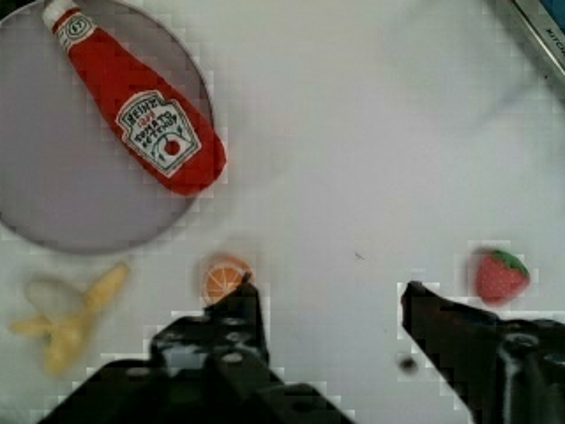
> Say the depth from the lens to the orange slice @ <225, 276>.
About 21.5 inches.
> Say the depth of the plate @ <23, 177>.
About 21.0 inches.
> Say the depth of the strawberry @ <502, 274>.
About 21.3 inches.
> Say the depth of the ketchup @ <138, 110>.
About 18.3 inches.
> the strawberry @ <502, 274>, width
About 2.1 inches across.
